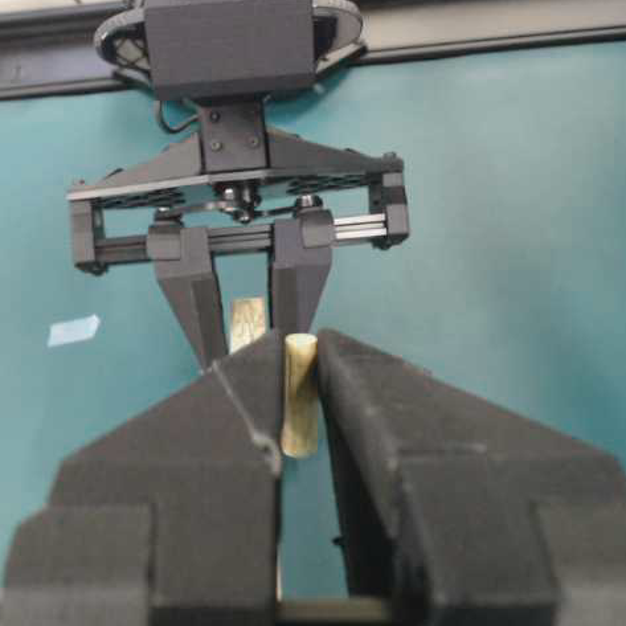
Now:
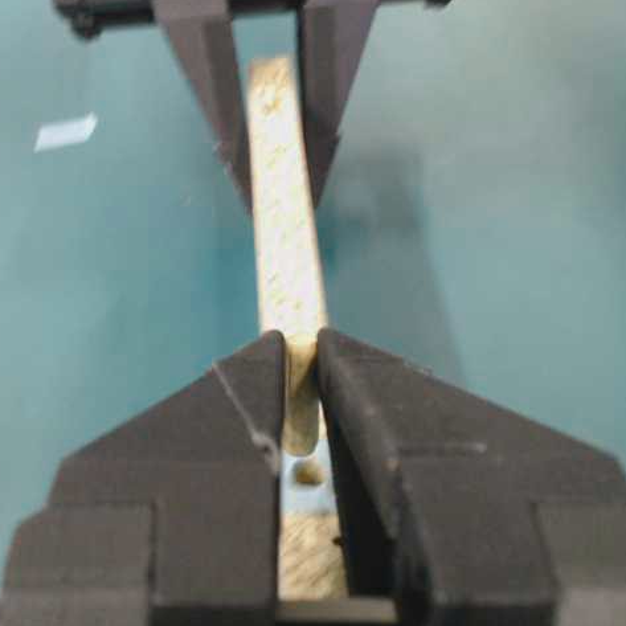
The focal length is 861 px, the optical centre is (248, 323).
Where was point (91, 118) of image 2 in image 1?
[96, 318]
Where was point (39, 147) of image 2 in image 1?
[50, 344]
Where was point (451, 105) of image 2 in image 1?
[396, 320]
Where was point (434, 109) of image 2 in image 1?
[382, 323]
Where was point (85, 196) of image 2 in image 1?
[90, 398]
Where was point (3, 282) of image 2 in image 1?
[22, 481]
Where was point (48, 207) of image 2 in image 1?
[59, 407]
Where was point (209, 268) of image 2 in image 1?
hidden
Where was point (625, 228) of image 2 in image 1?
hidden
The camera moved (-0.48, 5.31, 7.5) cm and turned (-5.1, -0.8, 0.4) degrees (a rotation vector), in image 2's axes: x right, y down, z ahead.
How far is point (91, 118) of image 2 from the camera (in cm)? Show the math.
Match in image 1: (96, 318)
Lens distortion: small
Corrected for the turn = (96, 318) rotated by (5.1, 0.8, -0.4) degrees = (107, 242)
Disparity in y = 242 − 118 = 124 px
Pixels from centre = 242 − 323 = -81 px
Depth = (focal length × move down − pixels from centre × move ahead) ÷ disparity = (861 × 5.31 − (-81) × 7.5) ÷ 124 = (4571.91 − (-607.5)) ÷ 124 = 5179.41 ÷ 124 = 41.8 cm
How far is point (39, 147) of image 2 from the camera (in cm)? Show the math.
Match in image 1: (50, 344)
Lens distortion: small
Corrected for the turn = (50, 344) rotated by (5.1, 0.8, -0.4) degrees = (62, 269)
Disparity in y = 269 − 147 = 122 px
Pixels from centre = 269 − 323 = -54 px
Depth = (focal length × move down − pixels from centre × move ahead) ÷ disparity = (861 × 5.31 − (-54) × 7.5) ÷ 122 = (4571.91 − (-405)) ÷ 122 = 4976.91 ÷ 122 = 40.8 cm
